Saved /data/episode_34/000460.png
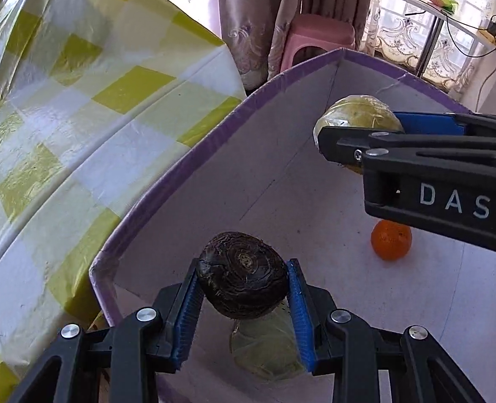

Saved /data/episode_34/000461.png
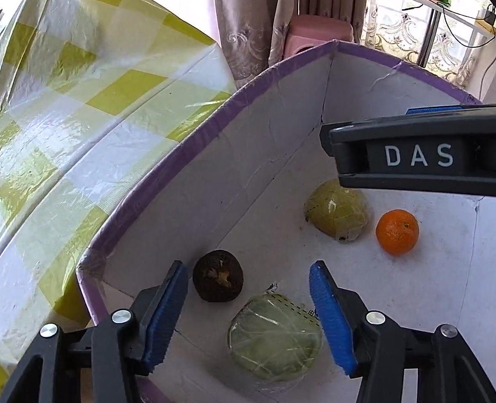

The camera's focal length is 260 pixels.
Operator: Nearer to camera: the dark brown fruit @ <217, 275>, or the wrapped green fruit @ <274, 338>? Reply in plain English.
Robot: Of the dark brown fruit @ <217, 275> and the wrapped green fruit @ <274, 338>, the camera is closer to the wrapped green fruit.
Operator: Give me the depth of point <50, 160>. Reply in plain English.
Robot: In this image, the depth of point <50, 160> is roughly 14.6 centimeters.
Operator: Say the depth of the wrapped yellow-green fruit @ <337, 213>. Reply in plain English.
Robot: The image puts the wrapped yellow-green fruit @ <337, 213> at a depth of 21.2 centimeters.
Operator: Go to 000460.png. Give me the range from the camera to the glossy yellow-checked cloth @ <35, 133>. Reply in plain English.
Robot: The glossy yellow-checked cloth @ <35, 133> sits 16.3 centimeters from the camera.
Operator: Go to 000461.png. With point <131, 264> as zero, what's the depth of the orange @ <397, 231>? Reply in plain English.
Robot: Along the depth axis, the orange @ <397, 231> lies beyond point <131, 264> by 5.9 centimeters.
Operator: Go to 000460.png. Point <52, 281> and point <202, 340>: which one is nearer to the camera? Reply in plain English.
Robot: Comparing how far point <52, 281> and point <202, 340> are from the camera, the nearer is point <52, 281>.
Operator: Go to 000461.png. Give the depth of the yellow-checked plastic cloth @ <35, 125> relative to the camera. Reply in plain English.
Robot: The yellow-checked plastic cloth @ <35, 125> lies at roughly 17.7 centimeters from the camera.
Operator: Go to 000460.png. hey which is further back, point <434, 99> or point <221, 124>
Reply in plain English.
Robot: Of the two, point <434, 99> and point <221, 124>, the farther is point <434, 99>.
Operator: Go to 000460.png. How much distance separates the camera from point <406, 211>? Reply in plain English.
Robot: Relative to the camera, point <406, 211> sits at a depth of 6.4 centimeters.
